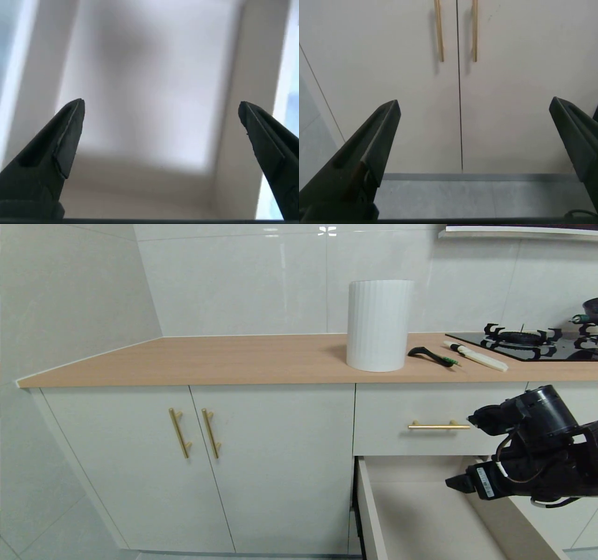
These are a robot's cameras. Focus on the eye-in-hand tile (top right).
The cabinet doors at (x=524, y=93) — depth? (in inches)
Around 21.6 inches
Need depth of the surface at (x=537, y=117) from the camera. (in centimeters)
Around 59.2 centimeters
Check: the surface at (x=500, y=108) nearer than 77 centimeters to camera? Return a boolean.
True
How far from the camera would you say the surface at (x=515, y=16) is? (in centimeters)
Around 44.3 centimeters
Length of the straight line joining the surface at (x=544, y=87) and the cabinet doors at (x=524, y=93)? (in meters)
Around 0.056 meters
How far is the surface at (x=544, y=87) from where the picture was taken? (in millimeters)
Around 535 millimeters
